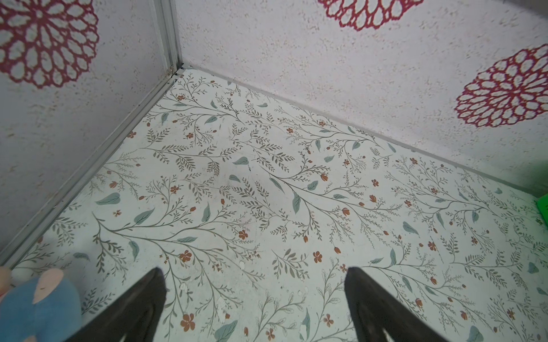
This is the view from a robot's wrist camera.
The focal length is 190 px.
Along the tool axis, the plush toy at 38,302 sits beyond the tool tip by 5.2 centimeters.
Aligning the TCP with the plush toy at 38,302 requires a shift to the left.
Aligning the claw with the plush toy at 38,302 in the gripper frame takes 22.4 centimeters left and 11.1 centimeters down.
